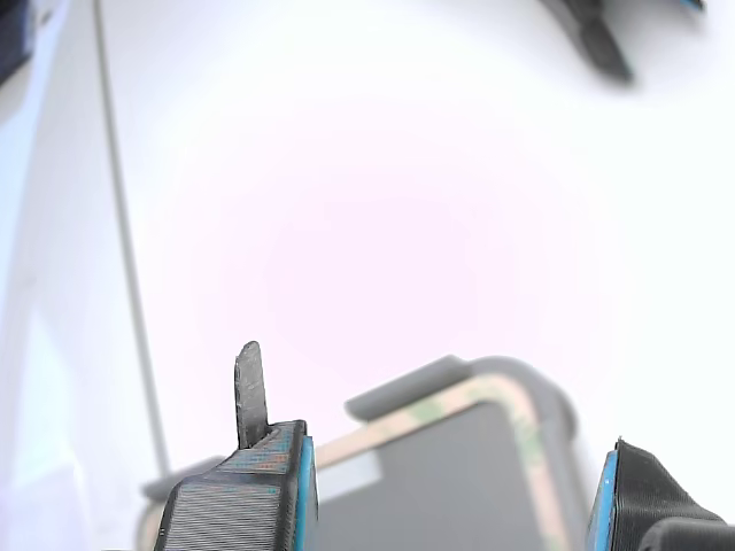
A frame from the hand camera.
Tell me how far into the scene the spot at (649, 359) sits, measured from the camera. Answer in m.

0.364

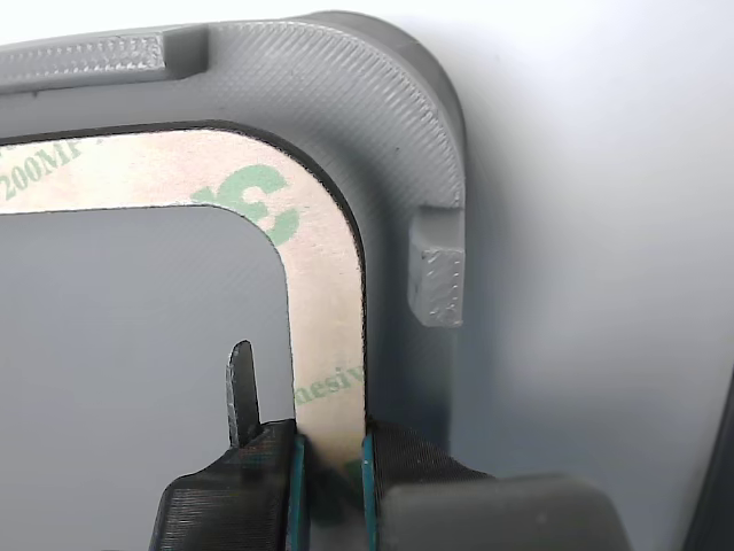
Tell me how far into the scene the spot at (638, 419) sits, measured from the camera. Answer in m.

0.204

